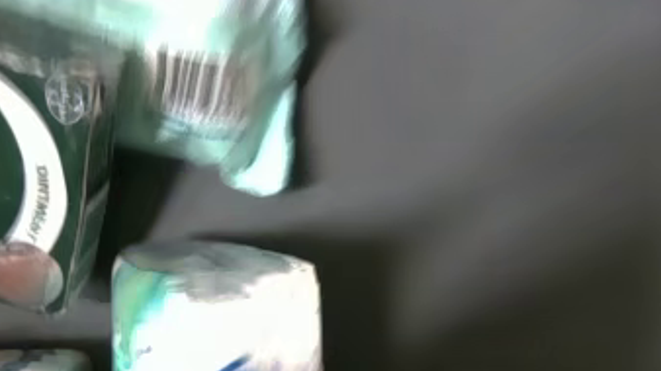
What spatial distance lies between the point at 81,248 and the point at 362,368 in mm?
84

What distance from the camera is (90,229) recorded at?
145 mm

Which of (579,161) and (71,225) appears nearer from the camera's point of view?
(71,225)

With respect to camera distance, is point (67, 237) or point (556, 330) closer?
point (67, 237)

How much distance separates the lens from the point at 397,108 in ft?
0.587

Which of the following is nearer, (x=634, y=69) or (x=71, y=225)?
(x=71, y=225)

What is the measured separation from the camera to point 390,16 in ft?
0.586

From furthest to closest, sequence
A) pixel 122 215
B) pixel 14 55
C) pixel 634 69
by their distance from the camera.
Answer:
pixel 634 69 → pixel 122 215 → pixel 14 55

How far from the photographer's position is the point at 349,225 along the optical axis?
6.96 inches

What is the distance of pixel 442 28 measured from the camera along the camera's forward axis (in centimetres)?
18.1

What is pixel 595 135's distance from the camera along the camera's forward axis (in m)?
0.187

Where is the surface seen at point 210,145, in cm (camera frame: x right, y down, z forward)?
(-2.9, -0.9, 14.8)

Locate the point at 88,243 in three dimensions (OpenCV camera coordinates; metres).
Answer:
(-0.058, 0.014, 0.146)

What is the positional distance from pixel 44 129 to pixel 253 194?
63mm

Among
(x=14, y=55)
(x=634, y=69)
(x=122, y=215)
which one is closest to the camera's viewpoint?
(x=14, y=55)

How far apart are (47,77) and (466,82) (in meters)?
0.110

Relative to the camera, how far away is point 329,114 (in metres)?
0.176

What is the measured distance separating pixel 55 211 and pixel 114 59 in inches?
1.38

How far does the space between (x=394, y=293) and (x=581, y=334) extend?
5.5 centimetres

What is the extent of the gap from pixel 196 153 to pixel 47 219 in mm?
38

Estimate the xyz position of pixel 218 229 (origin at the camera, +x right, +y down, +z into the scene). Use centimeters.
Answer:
(-3.1, 1.2, 17.1)

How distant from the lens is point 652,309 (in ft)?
0.622

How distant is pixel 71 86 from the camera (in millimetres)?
120
